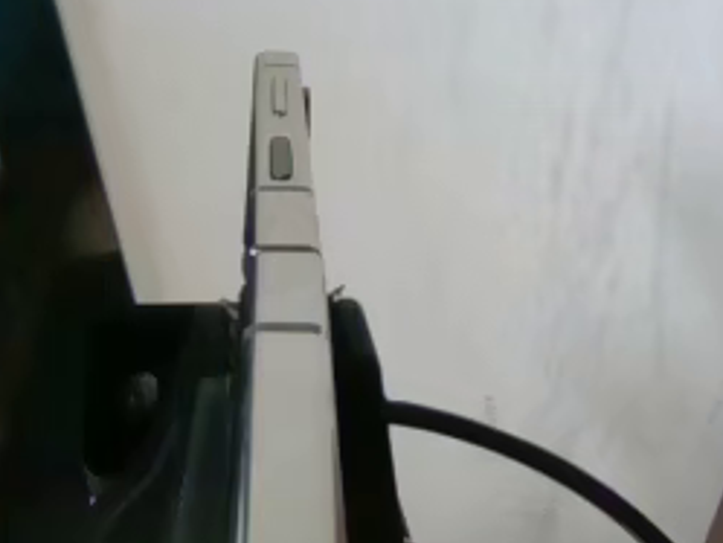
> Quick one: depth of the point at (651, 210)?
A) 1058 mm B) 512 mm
B
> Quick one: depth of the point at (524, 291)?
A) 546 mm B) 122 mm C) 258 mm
A
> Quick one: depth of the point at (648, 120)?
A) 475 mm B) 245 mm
A
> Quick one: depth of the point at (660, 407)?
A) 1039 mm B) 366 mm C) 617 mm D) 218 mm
C
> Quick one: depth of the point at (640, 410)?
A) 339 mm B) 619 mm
B
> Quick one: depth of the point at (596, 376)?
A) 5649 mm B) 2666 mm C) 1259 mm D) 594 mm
D
